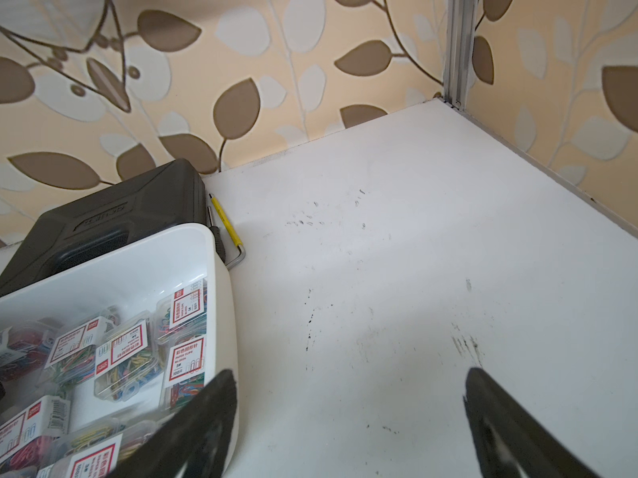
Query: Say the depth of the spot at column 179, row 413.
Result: About 7.9 cm from the camera.
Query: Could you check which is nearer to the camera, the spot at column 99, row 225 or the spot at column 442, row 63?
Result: The spot at column 99, row 225 is nearer.
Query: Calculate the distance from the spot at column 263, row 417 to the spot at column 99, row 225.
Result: ~33.1 cm
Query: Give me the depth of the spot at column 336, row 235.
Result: Estimated at 35.2 cm.
